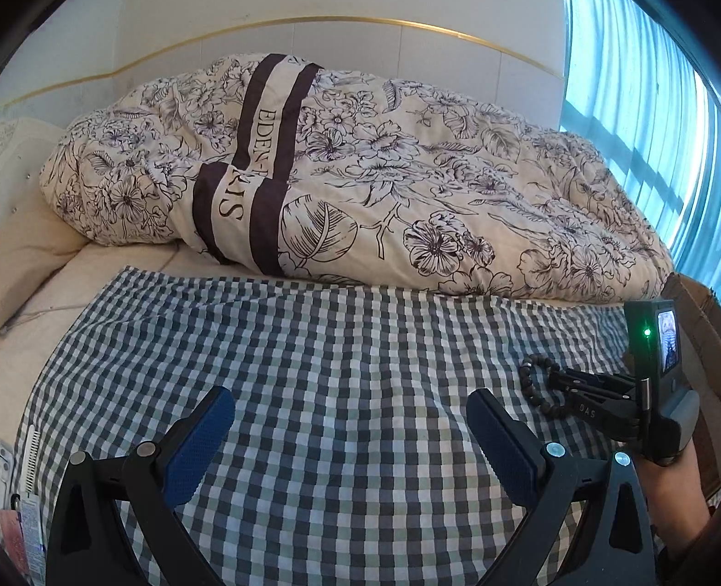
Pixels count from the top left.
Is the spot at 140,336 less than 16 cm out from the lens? no
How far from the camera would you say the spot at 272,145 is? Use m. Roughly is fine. about 0.47 m
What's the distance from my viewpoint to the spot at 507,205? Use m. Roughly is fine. about 0.37 m
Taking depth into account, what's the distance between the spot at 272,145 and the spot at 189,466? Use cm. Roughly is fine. about 54 cm
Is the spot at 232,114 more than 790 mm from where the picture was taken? no
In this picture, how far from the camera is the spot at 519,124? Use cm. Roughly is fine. about 52 cm
